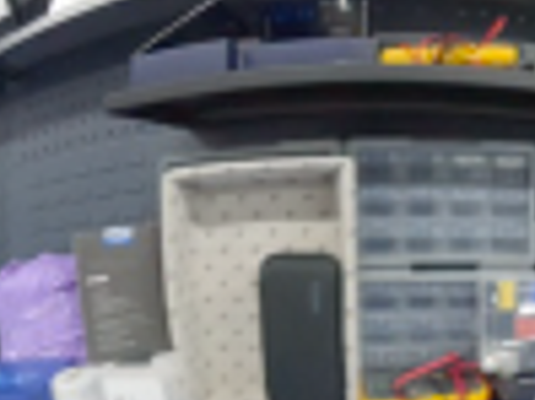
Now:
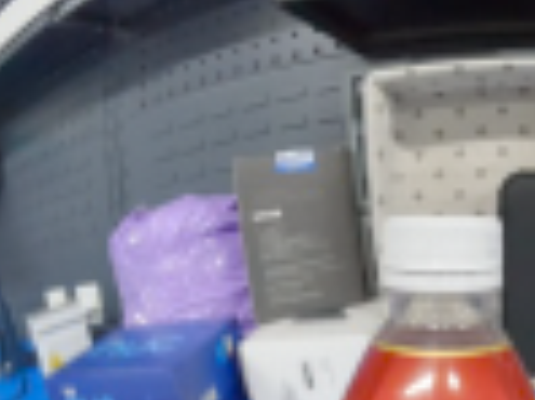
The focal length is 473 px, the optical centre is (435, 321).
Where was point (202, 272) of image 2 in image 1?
[54, 320]
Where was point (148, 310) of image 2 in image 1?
[18, 347]
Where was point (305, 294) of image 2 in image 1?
[124, 343]
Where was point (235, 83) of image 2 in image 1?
[93, 147]
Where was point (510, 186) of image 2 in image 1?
[267, 266]
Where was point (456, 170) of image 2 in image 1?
[237, 247]
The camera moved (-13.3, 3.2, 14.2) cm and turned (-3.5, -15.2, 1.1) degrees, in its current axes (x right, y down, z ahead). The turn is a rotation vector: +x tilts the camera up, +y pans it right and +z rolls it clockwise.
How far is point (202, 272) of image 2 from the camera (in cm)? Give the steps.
In image 1: (54, 320)
Lens distortion: too large to triangulate
Depth ≈ 52.9 cm
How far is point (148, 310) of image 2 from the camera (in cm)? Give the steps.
In image 1: (18, 347)
Lens distortion: too large to triangulate
Depth ≈ 53.8 cm
